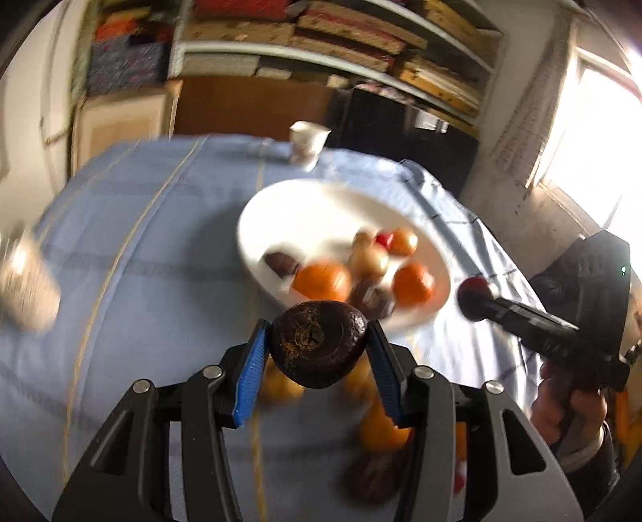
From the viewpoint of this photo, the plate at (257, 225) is 0.27 m away.
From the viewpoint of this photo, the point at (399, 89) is 1.15 m away.
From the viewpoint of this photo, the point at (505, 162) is 1.11 m away.
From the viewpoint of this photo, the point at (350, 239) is 0.32 m away.
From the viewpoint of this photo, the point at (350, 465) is 0.13 m away.
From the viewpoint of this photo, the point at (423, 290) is 0.23 m away.
